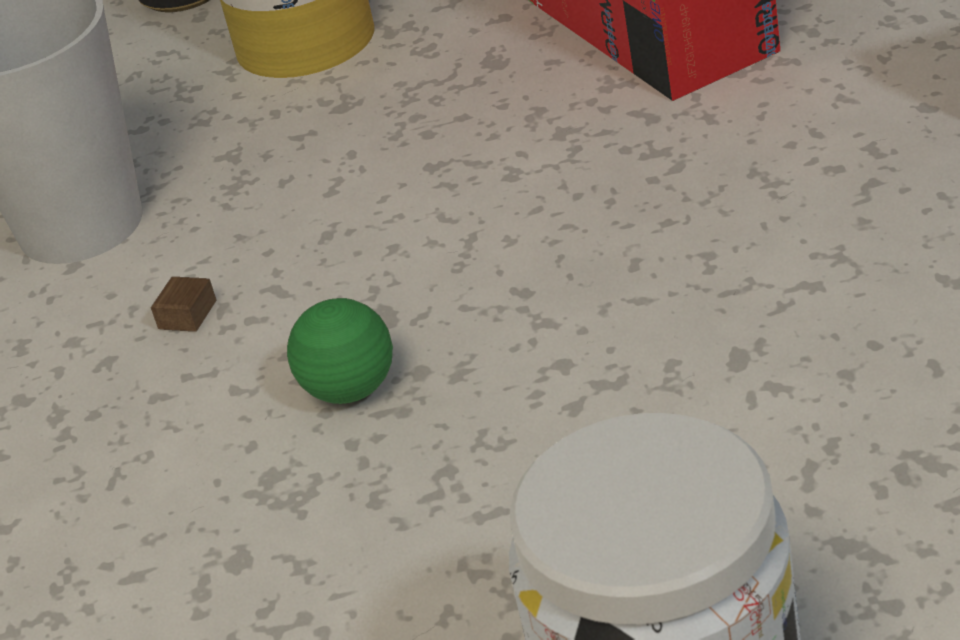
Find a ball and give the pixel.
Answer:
(339,350)

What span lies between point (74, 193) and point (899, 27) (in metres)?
0.40

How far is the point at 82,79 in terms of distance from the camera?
867 mm

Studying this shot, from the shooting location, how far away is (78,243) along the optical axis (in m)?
0.91

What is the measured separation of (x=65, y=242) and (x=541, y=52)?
260 millimetres

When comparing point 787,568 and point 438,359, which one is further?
point 438,359

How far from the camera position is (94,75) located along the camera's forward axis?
874 mm

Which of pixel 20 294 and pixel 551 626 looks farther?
pixel 20 294

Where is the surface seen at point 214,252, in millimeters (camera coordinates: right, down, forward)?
(-123, -31, 907)

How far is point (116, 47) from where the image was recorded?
1084 millimetres

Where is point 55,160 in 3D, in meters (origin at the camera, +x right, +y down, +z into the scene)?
(-0.190, -0.072, 0.881)

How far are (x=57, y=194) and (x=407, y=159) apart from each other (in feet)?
0.54

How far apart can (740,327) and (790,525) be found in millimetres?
117

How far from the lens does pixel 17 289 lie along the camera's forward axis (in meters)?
0.91

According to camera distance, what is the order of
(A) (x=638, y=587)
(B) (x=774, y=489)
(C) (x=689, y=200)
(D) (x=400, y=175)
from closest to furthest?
(A) (x=638, y=587)
(B) (x=774, y=489)
(C) (x=689, y=200)
(D) (x=400, y=175)

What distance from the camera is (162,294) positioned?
86.1 cm

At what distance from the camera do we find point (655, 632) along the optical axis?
1.802ft

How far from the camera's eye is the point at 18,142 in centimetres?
87.0
